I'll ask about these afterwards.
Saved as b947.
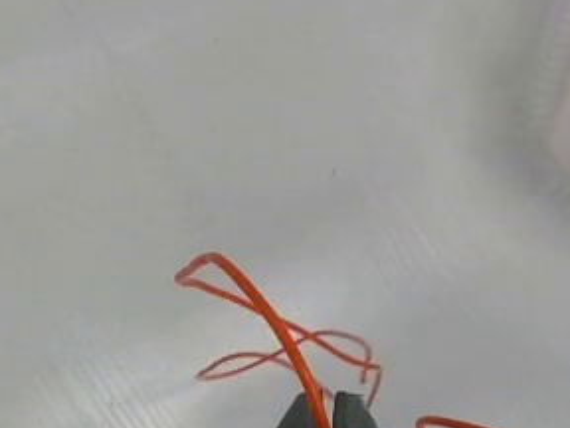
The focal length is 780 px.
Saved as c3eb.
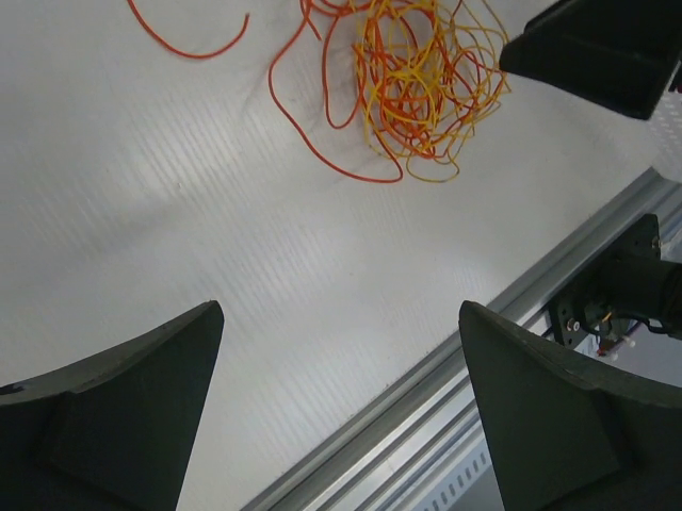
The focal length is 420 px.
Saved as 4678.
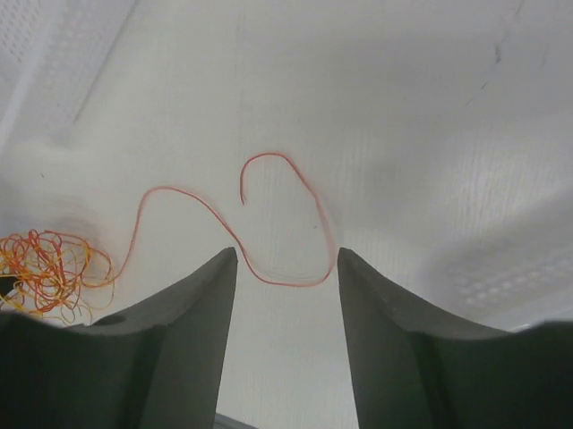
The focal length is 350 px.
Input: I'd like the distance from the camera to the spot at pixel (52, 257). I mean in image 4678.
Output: Estimated at 47.2 centimetres.
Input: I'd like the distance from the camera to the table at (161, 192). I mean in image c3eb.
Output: The table at (161, 192) sits about 23.1 centimetres away.
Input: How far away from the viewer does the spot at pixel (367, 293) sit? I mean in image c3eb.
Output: 30.9 centimetres or so.
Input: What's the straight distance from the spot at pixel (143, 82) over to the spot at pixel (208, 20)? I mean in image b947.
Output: I'd say 5.7 centimetres.
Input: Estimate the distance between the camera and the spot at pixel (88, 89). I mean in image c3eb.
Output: That's 20.6 centimetres.
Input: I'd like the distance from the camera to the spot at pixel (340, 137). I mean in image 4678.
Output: Estimated at 33.2 centimetres.
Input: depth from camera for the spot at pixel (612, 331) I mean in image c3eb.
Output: Roughly 47.5 centimetres.
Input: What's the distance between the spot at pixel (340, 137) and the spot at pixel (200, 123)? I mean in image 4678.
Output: I get 15.5 centimetres.
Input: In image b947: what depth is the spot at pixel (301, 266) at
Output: Approximately 43.9 centimetres.
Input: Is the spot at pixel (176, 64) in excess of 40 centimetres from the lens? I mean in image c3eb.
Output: no
